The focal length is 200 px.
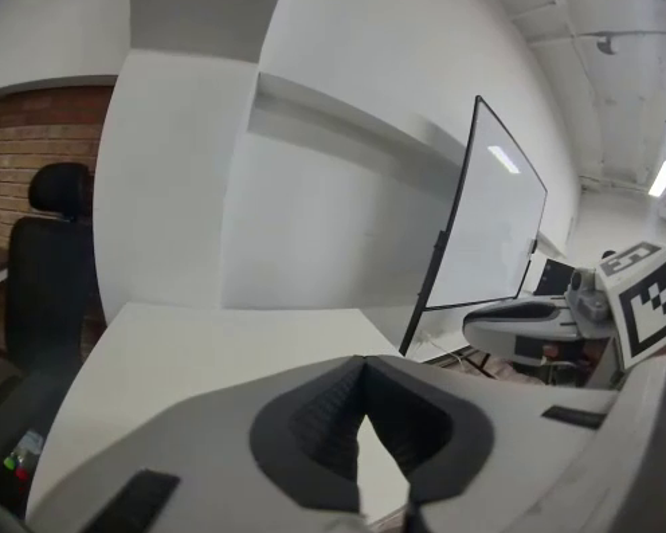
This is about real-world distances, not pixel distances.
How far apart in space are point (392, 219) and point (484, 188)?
1.368 ft

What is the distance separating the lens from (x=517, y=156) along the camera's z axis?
2.265ft

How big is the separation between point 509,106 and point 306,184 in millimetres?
1377

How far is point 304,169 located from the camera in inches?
27.01

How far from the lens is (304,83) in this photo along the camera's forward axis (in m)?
0.455

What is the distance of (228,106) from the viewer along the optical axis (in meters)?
0.396

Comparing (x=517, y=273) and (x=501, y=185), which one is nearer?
(x=501, y=185)

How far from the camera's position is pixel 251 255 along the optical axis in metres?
0.731

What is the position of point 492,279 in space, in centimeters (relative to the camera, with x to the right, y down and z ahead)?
(86.7, 8.1, 92.5)

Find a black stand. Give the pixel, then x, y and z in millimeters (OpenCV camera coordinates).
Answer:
[418, 308], at (320, 160, 719)

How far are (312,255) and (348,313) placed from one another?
0.272 meters

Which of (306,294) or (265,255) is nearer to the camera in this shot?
(265,255)

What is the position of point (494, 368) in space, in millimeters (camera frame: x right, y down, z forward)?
(1625, 1066, 1588)

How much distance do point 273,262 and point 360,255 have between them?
379 millimetres

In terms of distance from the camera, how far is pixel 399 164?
31.85 inches

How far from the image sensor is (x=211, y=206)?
471 millimetres

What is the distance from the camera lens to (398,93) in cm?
55.3
